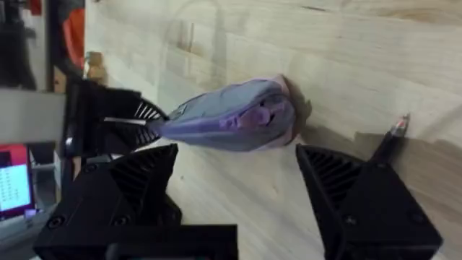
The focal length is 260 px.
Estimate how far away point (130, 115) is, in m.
0.35
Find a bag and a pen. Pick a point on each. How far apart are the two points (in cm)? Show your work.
Bag: at (231, 118), depth ≈ 24.9 cm
Pen: at (394, 133), depth ≈ 22.5 cm
Offset across the image ≈ 14.0 cm
Depth offset = 24.9 - 22.5 = 2.4 cm
Distance = √(offset across the image² + depth offset²) = √(14.0² + 2.4²) = 14.2 cm
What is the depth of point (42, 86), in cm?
218.7
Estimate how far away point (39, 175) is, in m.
2.81
